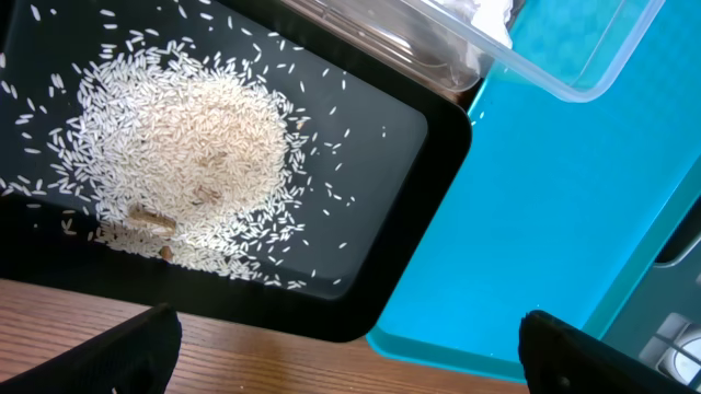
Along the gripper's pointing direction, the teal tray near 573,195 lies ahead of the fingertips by 23.2 cm.
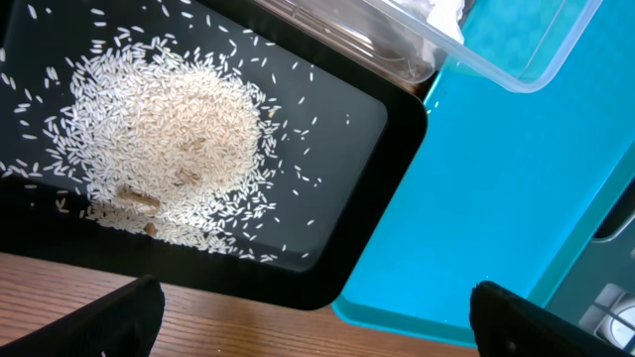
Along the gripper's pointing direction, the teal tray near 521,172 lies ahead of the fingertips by 23.3 cm.
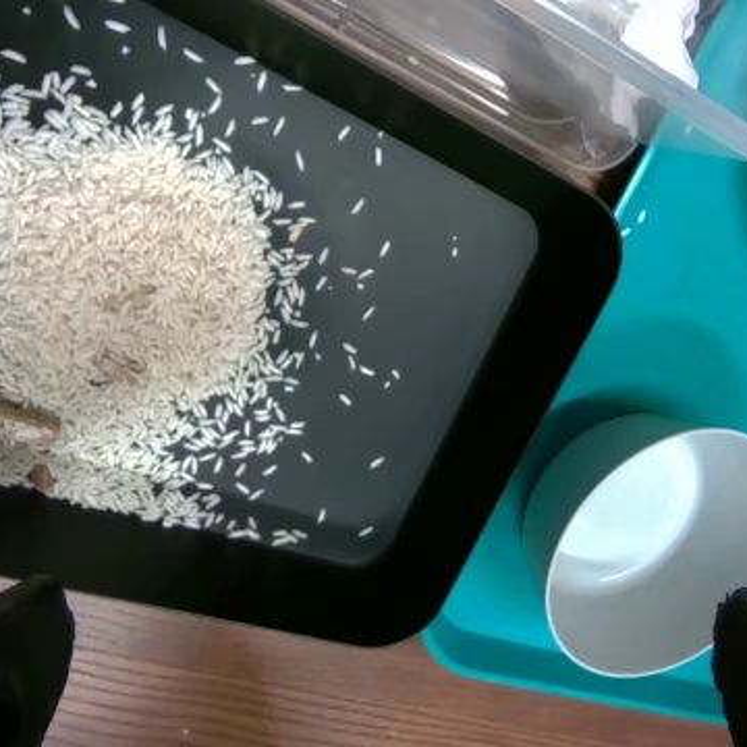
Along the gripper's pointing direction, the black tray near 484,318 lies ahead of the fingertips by 18.4 cm.
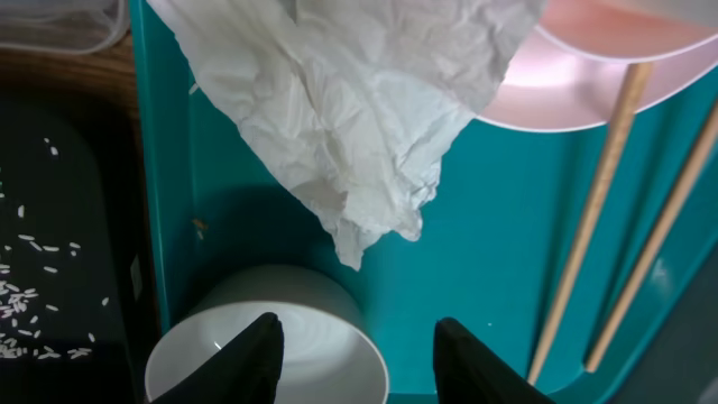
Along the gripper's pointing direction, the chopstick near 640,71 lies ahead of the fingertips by 7.8 cm.
